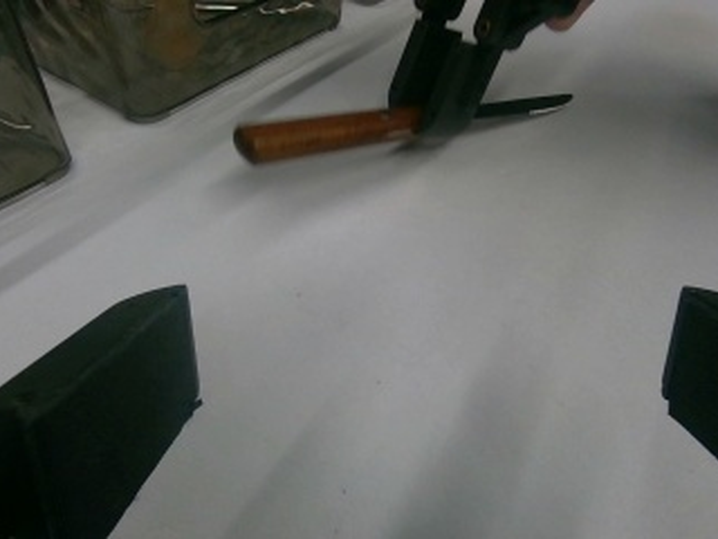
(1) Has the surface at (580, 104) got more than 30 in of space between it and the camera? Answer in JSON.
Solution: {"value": false}
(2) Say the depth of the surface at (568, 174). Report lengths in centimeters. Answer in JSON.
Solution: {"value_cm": 23.0}
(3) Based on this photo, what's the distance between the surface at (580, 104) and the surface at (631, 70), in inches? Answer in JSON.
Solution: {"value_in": 3.0}
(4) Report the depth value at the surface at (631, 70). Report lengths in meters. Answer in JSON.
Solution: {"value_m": 0.316}
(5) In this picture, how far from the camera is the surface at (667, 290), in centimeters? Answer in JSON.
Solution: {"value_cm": 18.8}
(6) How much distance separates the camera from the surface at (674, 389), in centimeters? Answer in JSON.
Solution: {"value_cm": 8.3}
